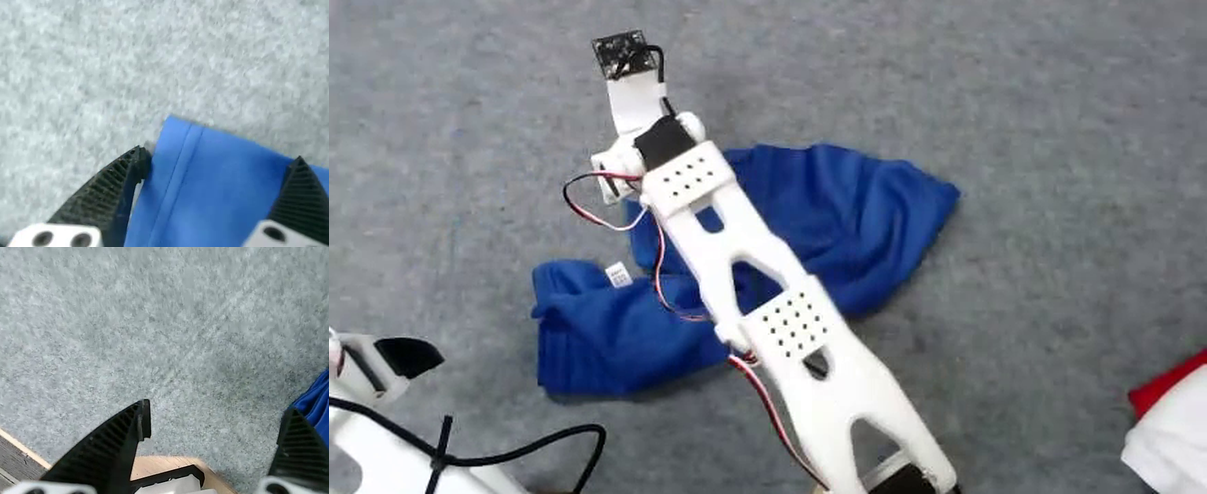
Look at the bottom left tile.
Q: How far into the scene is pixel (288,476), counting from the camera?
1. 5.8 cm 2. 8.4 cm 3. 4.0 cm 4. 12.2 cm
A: 2. 8.4 cm
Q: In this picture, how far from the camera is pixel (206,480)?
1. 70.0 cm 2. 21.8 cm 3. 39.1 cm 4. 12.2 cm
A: 2. 21.8 cm
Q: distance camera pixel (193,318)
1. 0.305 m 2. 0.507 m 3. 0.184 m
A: 3. 0.184 m
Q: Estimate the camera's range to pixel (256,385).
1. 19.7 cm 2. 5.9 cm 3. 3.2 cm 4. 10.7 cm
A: 1. 19.7 cm
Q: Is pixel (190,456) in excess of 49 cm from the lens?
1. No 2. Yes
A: 1. No
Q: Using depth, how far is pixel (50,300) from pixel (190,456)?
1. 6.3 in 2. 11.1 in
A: 1. 6.3 in
